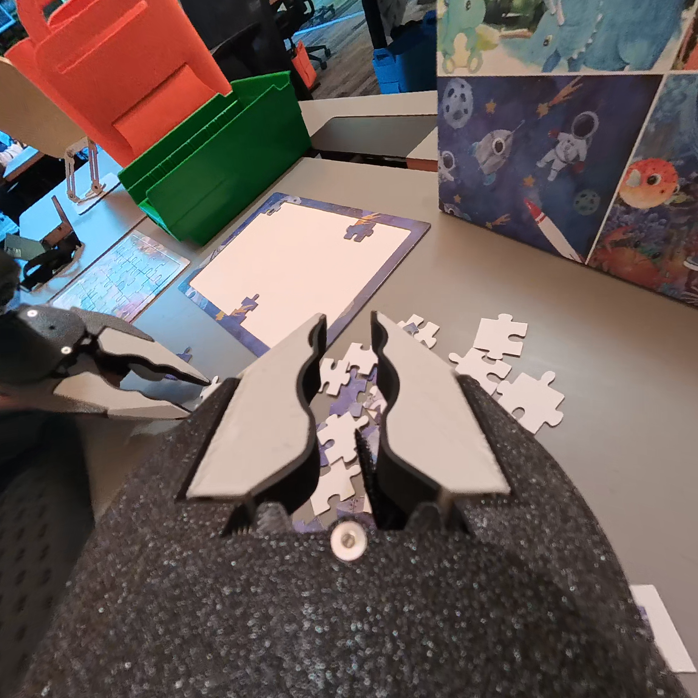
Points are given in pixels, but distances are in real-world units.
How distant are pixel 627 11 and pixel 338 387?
0.858 ft

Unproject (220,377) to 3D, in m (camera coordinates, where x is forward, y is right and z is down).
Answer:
(0.317, -0.133, 0.029)

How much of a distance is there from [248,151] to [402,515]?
524 mm

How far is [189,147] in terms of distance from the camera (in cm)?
57.2

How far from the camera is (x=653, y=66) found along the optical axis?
143 mm

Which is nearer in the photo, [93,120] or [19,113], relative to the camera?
[93,120]

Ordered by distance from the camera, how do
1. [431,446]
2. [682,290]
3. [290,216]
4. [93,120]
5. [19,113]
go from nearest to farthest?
1. [431,446]
2. [682,290]
3. [290,216]
4. [93,120]
5. [19,113]

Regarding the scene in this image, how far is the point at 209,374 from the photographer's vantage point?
326 mm

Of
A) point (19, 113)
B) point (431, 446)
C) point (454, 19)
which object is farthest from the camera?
point (19, 113)

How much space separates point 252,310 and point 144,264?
333mm

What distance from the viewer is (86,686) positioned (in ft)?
0.126

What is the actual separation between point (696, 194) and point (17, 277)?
16.04 inches

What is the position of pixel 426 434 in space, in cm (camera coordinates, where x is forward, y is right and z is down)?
(7.5, 1.9, 2.1)

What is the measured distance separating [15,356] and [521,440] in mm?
345

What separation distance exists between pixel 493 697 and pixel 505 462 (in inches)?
1.56

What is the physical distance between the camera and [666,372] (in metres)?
0.172

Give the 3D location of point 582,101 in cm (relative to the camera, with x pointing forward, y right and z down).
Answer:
(17.2, 13.5, -14.2)

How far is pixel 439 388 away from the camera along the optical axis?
0.089 metres

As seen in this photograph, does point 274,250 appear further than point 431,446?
Yes

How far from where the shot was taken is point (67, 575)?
238mm

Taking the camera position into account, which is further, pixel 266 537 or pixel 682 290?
pixel 682 290

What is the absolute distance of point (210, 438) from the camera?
75 mm

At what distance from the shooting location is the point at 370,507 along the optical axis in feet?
0.637
